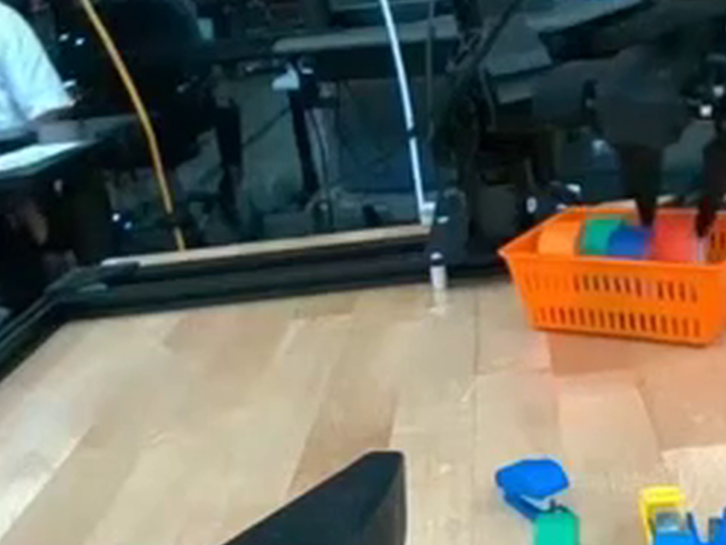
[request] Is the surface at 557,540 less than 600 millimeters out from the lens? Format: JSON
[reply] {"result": true}
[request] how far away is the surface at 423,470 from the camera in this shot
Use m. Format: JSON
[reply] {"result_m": 0.488}
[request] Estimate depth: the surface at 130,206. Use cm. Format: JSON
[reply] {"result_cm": 280.6}
